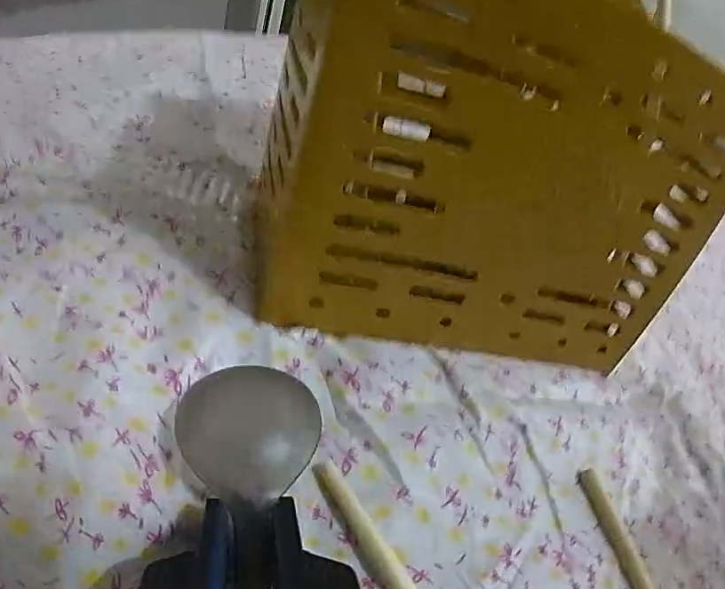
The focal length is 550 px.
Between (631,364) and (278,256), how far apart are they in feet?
0.54

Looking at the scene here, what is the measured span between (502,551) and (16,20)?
0.96 m

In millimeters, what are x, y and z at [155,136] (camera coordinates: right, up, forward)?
(-91, 76, 233)

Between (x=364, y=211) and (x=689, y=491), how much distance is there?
167 mm

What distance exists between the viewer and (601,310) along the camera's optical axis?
189 millimetres

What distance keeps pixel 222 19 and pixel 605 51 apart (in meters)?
1.16

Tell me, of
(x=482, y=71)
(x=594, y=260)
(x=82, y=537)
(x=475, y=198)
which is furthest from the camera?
(x=594, y=260)

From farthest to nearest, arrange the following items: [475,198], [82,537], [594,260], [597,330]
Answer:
[597,330]
[594,260]
[475,198]
[82,537]

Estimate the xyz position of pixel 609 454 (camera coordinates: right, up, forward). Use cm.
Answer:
(9.2, -5.3, 17.9)

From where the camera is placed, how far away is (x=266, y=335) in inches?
6.53

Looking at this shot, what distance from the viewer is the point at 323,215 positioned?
149mm

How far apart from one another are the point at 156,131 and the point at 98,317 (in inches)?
4.78

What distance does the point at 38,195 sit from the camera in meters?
0.18

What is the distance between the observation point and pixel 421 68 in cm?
12.4

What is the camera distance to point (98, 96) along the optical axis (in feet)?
0.83

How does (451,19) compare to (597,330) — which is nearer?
(451,19)

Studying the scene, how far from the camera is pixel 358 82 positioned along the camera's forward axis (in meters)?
0.12

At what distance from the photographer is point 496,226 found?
159mm

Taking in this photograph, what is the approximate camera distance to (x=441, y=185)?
0.15 metres

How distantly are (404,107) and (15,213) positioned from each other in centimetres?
14.2

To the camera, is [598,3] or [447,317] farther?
[447,317]

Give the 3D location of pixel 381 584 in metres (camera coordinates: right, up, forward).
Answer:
(0.007, -0.069, 0.120)

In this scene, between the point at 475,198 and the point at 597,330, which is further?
the point at 597,330
